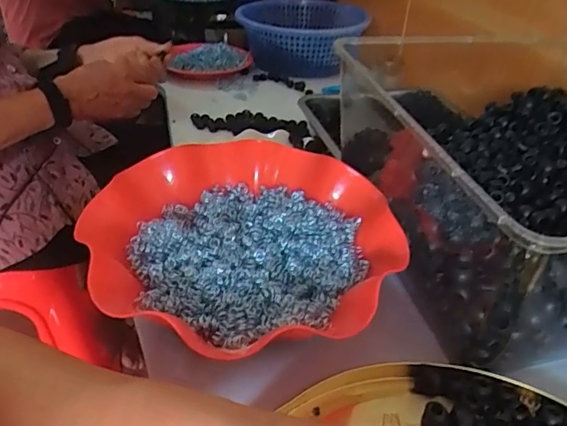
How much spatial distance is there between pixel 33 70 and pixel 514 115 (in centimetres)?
71.1

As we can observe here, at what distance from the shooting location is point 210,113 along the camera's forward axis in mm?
855

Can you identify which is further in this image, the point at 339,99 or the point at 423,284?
the point at 339,99

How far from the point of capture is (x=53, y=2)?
49.93 inches

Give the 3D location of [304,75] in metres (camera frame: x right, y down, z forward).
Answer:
(0.044, -0.282, 1.022)

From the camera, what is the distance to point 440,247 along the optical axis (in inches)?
13.83

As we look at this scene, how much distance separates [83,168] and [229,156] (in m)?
0.423

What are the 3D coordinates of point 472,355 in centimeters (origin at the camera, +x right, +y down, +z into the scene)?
(12.7, 9.6, 33.5)

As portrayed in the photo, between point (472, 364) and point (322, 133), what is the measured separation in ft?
1.517

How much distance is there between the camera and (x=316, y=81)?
100.5cm

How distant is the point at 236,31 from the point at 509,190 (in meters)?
1.688

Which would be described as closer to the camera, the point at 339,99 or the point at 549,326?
the point at 549,326

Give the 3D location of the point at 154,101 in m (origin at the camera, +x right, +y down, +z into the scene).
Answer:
(-0.205, -0.176, 0.787)

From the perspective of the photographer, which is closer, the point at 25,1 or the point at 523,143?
the point at 523,143

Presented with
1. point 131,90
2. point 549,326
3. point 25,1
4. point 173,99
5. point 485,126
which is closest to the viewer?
point 549,326

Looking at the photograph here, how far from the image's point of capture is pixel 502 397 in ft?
1.066

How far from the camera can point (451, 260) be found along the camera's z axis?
1.122 ft

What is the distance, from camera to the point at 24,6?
1.276 metres

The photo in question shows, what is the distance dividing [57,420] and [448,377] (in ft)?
0.789

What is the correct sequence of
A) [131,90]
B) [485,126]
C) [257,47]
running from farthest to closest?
[257,47], [131,90], [485,126]

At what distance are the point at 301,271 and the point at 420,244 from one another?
0.090 meters

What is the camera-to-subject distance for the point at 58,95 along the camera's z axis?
0.682m

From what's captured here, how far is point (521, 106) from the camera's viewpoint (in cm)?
49.9
